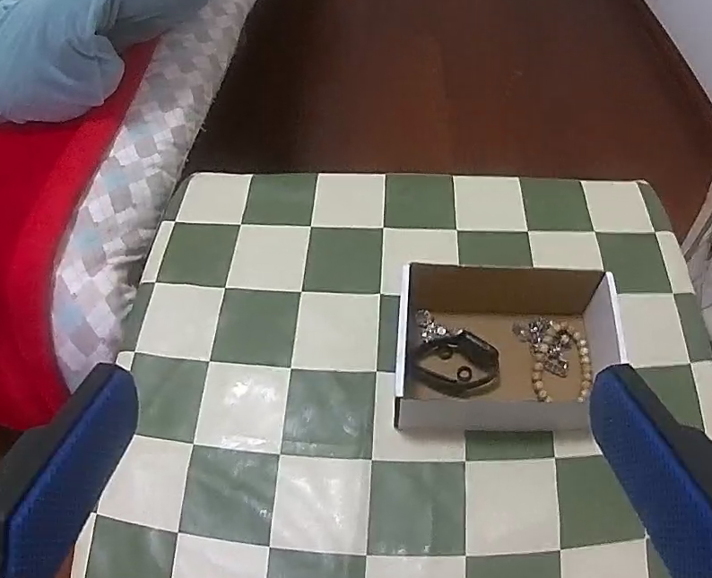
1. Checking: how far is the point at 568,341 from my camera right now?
around 48.0 cm
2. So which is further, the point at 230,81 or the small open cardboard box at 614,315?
the point at 230,81
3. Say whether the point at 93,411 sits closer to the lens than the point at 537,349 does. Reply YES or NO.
YES
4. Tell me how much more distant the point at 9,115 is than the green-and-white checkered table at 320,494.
around 13.9 cm
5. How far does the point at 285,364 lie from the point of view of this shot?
around 48.5 cm
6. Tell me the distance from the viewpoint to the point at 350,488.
around 42.3 cm
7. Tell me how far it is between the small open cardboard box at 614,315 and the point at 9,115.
around 70.0 cm
